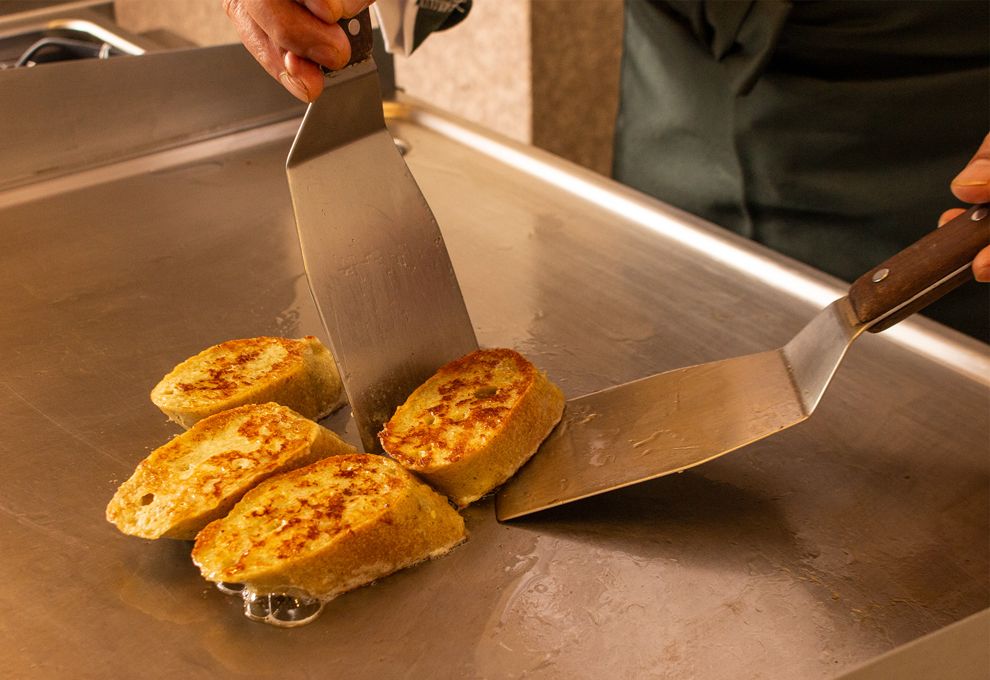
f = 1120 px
farther from camera: pixel (896,210) or the golden browned bread slice located at (329,529)?
pixel (896,210)
How far from pixel (361,338) is the wooden spatula handle located at (357,36)? Answer in centimeters. A rough figure will do. Just the number.
15
Depth estimate for the wooden spatula handle located at (357,36), please. Answer in centimeters. A rough figure will do. Just the number.
57
